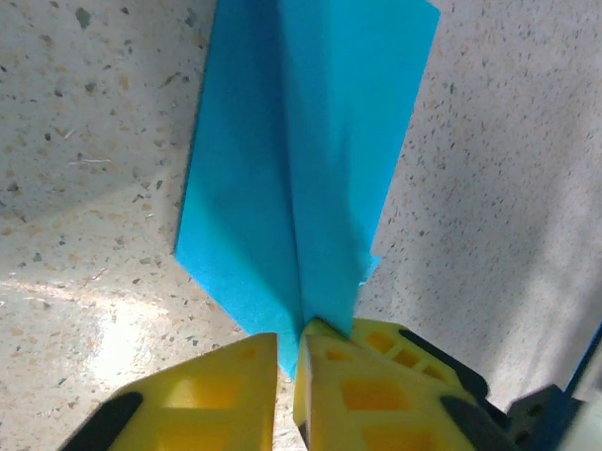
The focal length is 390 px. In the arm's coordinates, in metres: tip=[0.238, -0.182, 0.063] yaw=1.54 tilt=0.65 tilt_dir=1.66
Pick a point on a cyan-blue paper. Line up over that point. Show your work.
Cyan-blue paper: pixel (317, 57)
Spot straight below the gripper: (199, 266)
Error right in the image ≈ 0.048 m
Error up in the image ≈ 0.066 m
Image right, in the arm's axes = (cos(yaw), sin(yaw)) = (cos(1.54), sin(1.54)) = (0.031, 1.000)
Image up, in the arm's axes = (-sin(yaw), cos(yaw)) = (-1.000, 0.031)
Move = error right × image right + error up × image up = 0.048 × (0.031, 1.000) + 0.066 × (-1.000, 0.031) = (-0.065, 0.050) m
New position = tip + move = (0.238, -0.182) + (-0.065, 0.050) = (0.173, -0.132) m
Length of the move = √((-0.065)² + 0.050²) = 0.082 m
Already lined up (within 0.02 m)? 0.082 ≥ 0.02, so no
